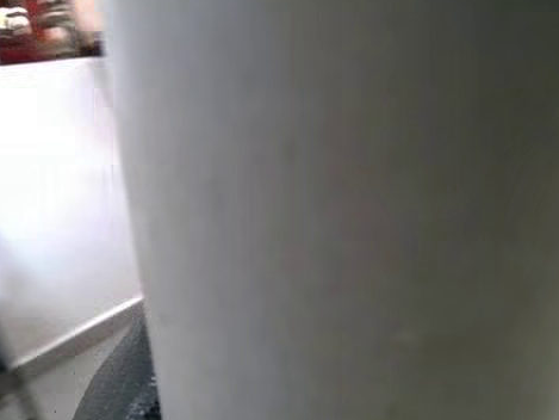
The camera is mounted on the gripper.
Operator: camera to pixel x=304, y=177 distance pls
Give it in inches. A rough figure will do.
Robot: 2 in.
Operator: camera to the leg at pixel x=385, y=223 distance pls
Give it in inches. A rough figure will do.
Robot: 2 in.
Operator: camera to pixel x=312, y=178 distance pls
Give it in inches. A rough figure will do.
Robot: 2 in.
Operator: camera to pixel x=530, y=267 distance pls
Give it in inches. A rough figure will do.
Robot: 2 in.
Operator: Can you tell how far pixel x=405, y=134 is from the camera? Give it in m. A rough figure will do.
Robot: 0.04 m.
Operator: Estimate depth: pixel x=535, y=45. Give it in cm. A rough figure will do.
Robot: 4 cm.
